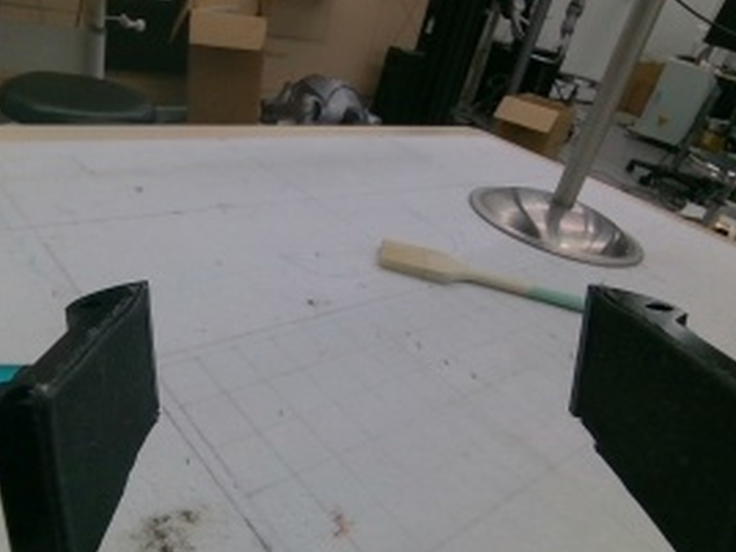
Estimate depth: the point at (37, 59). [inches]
That's 70.9in.
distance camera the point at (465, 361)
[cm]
It's 30.3cm away.
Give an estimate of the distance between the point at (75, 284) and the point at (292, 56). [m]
About 3.026m apart.
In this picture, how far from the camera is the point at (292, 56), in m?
The camera is 3.067m from the point at (292, 56).
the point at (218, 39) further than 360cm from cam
No
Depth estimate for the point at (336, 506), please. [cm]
The depth is 20.1cm.
